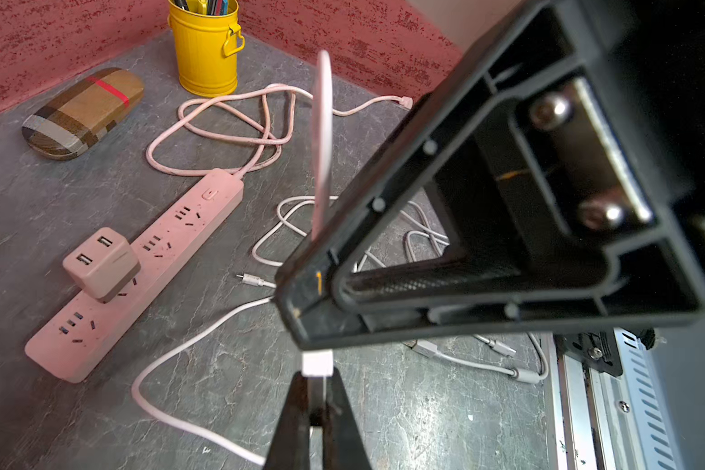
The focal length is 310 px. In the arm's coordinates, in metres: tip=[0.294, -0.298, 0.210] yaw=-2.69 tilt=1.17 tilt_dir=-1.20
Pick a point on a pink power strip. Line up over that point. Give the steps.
Pink power strip: at (82, 333)
Going straight down, the gripper lands at: (315, 383)
Error right in the picture ≈ -0.156 m
Error up in the picture ≈ 0.063 m
Picture right, in the arm's axes = (cos(yaw), sin(yaw)) = (cos(-2.69), sin(-2.69)) = (-0.900, -0.436)
Picture up, in the arm's axes = (-sin(yaw), cos(yaw)) = (0.436, -0.900)
Move = error right × picture right + error up × picture up = -0.156 × (-0.900, -0.436) + 0.063 × (0.436, -0.900) = (0.168, 0.011) m
Target = tip + move = (0.294, -0.298) + (0.168, 0.011) = (0.462, -0.287) m
Length of the move = √(0.168² + 0.011²) = 0.168 m
Already lined up (within 0.02 m)? 0.168 ≥ 0.02, so no
